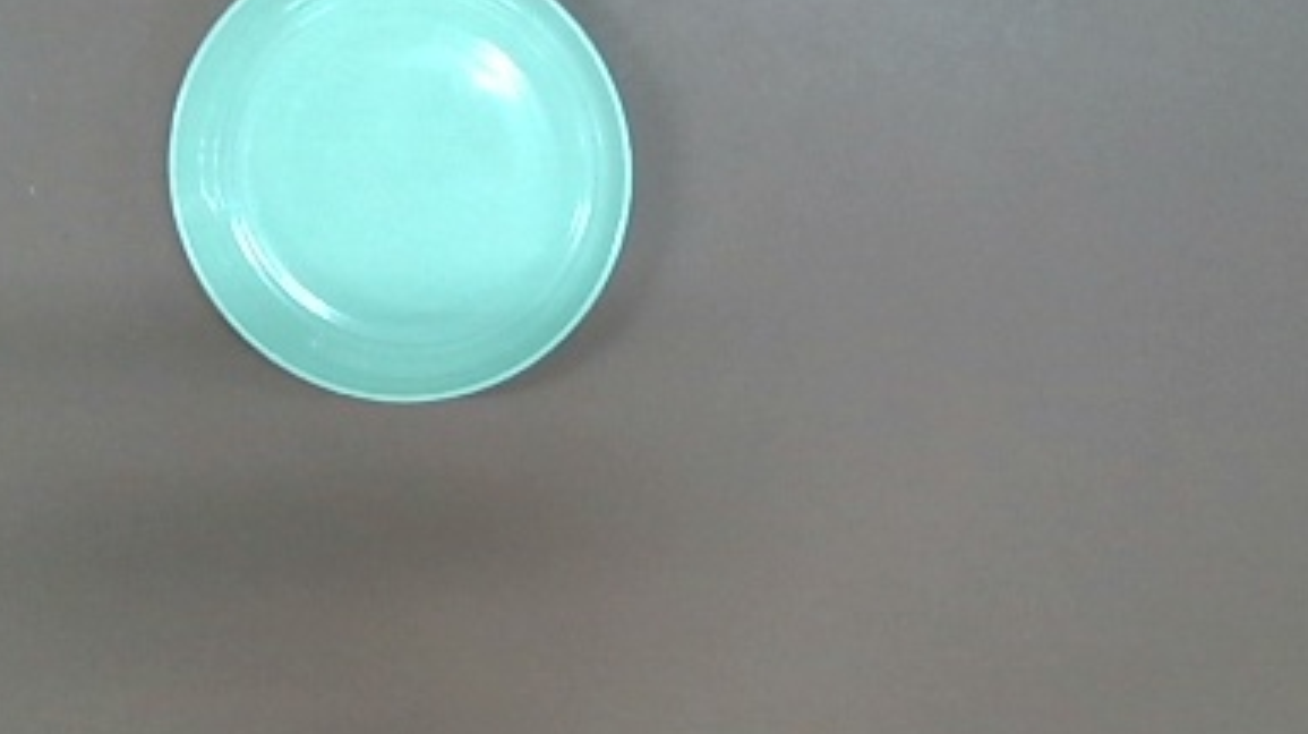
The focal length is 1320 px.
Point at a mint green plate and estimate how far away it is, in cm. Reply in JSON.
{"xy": [399, 144], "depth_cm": 58.3}
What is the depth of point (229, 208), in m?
0.579
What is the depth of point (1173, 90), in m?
0.576
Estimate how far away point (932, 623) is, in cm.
62.1
